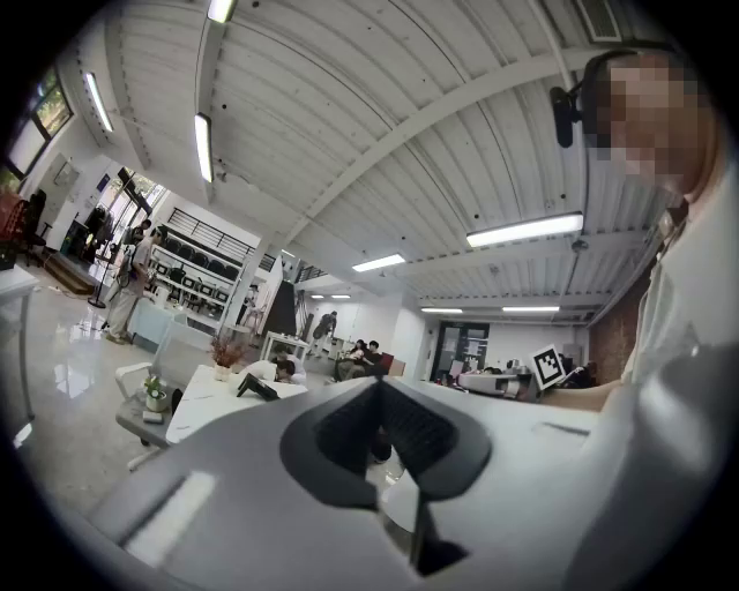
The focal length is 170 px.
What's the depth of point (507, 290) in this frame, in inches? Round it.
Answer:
Around 127 in.
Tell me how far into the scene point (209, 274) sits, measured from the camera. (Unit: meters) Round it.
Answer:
The camera is 2.41 m from point (209, 274).
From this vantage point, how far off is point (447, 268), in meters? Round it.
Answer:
It's roughly 2.90 m from the lens.
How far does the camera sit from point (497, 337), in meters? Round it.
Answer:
4.59 m or so.
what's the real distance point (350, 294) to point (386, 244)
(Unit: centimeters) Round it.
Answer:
My estimate is 335 cm.
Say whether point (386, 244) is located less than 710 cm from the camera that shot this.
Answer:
Yep
